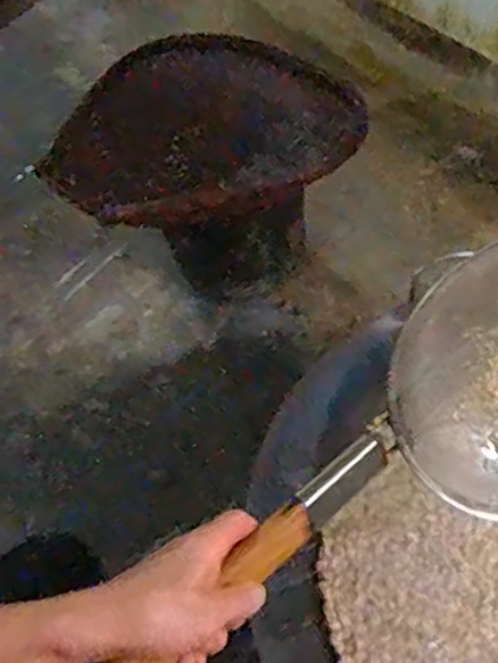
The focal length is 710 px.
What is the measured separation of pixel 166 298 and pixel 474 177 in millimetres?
782

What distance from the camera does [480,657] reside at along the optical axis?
75.1 centimetres

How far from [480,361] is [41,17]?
7.603 ft

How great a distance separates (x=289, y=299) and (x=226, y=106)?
420mm

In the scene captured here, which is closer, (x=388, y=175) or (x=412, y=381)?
(x=412, y=381)

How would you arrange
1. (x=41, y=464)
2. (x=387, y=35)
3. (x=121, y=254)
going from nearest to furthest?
(x=41, y=464), (x=121, y=254), (x=387, y=35)

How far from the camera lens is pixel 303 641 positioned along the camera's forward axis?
2.574 feet

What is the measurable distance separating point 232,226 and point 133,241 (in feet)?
0.704

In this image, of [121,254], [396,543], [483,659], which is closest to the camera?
[483,659]

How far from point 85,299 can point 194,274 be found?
23.7 cm

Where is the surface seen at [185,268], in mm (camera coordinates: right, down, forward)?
(-130, -134, 1488)

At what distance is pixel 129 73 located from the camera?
4.623 feet

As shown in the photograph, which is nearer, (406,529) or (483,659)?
(483,659)

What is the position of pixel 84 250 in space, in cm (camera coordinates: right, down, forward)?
(-35.4, -17.9, 156.4)

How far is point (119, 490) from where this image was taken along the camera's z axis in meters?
1.408

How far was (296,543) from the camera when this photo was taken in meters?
0.544

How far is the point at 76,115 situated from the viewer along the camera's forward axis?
1401mm

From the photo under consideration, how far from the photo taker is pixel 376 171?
64.64 inches

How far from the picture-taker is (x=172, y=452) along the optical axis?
1.432 m

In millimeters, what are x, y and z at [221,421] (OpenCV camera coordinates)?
(-53, 177, 1448)

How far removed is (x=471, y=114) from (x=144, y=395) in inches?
48.47

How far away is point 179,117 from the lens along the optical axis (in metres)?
1.439

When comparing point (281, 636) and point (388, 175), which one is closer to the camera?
point (281, 636)
